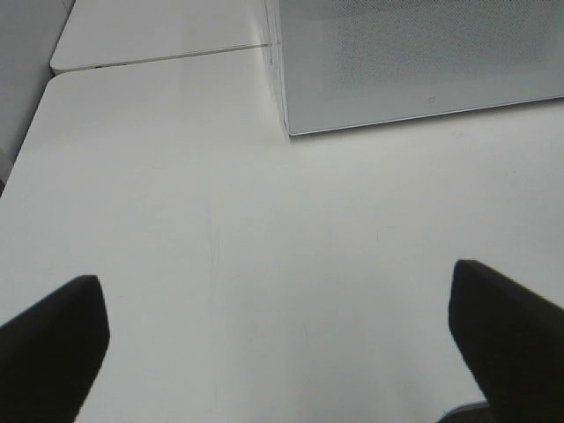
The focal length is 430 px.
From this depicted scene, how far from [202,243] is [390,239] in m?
0.19

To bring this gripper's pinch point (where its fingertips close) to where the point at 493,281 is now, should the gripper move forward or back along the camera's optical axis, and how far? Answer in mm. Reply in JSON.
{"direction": "back", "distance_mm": 17}

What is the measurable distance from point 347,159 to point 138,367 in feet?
1.02

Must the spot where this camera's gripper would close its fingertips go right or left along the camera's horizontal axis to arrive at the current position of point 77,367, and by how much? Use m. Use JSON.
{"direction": "left", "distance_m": 0.048}

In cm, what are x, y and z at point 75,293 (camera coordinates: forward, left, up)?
(10.5, 4.9, -2.4)

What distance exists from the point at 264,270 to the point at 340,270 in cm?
7.4

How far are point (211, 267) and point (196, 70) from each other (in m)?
0.37

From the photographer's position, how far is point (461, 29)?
450mm

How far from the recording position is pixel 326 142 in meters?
0.54

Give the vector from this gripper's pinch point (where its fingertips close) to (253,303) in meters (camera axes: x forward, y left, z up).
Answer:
(0.284, 0.025, -0.072)

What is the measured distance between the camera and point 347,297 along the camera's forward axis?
40.0 cm

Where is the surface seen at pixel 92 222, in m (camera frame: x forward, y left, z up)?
(0.492, 0.211, -0.034)

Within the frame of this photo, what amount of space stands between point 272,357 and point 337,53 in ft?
0.98

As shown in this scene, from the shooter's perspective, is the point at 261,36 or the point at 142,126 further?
the point at 261,36

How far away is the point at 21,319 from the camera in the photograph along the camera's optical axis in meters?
0.09

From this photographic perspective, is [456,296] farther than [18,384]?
Yes

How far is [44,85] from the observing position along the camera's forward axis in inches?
27.91

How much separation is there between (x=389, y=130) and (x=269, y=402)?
0.34 m

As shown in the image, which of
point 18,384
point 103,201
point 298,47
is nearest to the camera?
point 18,384

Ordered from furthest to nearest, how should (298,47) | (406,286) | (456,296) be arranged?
(298,47) > (406,286) > (456,296)

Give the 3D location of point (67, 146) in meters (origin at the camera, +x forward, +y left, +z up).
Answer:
(0.587, 0.285, 0.061)

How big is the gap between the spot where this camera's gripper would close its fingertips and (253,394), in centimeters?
26.5

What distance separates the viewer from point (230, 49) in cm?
71.4

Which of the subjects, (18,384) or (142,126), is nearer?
(18,384)

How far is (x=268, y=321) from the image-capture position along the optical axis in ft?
1.28

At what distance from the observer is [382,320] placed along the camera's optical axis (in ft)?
1.25

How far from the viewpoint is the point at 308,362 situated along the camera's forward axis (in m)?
0.36
